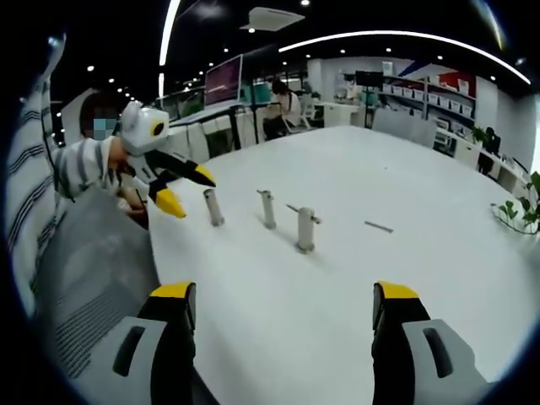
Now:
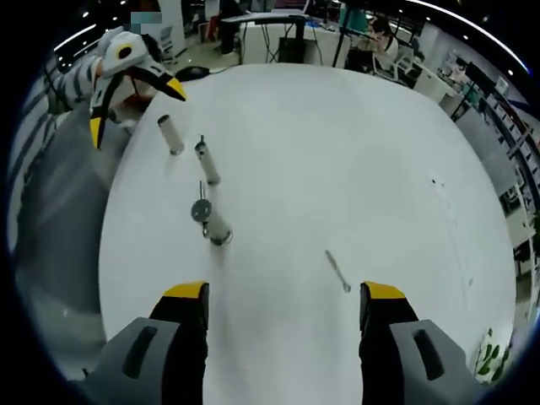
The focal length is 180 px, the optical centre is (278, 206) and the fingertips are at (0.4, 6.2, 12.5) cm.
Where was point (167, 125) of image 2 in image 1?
[211, 197]
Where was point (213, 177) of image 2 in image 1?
[271, 222]
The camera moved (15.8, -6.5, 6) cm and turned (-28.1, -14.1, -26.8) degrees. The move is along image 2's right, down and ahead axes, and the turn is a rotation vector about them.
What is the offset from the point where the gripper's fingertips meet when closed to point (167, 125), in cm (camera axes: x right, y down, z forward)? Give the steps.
In image 1: (211, 197)
Lens distortion: too large to triangulate
Estimated depth ~ 18.7 cm
Right of the camera ~ -14.8 cm
Down from the camera ~ -10.8 cm
Offset = (right, down, depth) - fingertips = (-14.8, -10.8, 18.7) - (0.4, 6.2, 12.5) = (-15.2, -17.0, 6.2) cm
Would closing now pinch that exact spot? no
